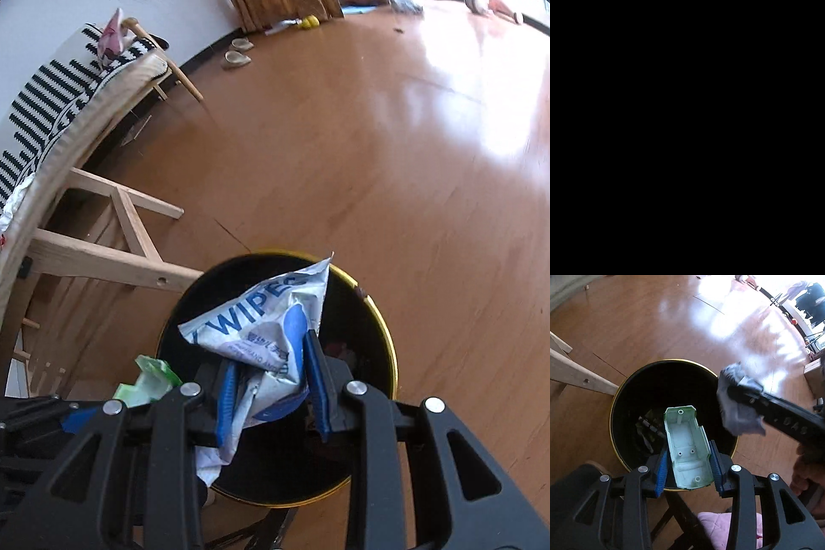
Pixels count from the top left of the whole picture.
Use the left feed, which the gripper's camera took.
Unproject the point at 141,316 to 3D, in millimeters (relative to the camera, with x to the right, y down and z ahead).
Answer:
(-372, 114, 649)

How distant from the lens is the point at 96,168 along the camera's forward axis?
55.24 inches

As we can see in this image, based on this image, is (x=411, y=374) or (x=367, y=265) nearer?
(x=411, y=374)

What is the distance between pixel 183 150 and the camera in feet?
2.985

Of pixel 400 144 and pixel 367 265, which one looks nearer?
pixel 367 265

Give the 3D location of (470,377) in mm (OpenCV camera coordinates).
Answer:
(347, 180, 335)

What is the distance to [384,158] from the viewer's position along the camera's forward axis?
54.6 cm

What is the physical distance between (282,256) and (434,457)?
0.212 m

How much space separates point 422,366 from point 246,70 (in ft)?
4.783

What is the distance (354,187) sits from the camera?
545 millimetres

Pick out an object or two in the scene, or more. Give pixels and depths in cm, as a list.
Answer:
- desk [103, 258]: 27.9 cm
- wooden floor [399, 169]: 52.2 cm
- crumpled wipes packet [264, 322]: 11.0 cm
- bin [382, 338]: 19.1 cm

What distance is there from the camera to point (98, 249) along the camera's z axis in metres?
0.277

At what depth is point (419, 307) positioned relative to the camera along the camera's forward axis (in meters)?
0.415

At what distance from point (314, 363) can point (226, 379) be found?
0.033 m

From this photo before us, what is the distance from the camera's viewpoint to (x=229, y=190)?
68.8cm

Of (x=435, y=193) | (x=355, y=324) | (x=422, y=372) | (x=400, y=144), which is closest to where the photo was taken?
(x=355, y=324)

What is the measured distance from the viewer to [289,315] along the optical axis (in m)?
0.113

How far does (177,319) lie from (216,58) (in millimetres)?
2067
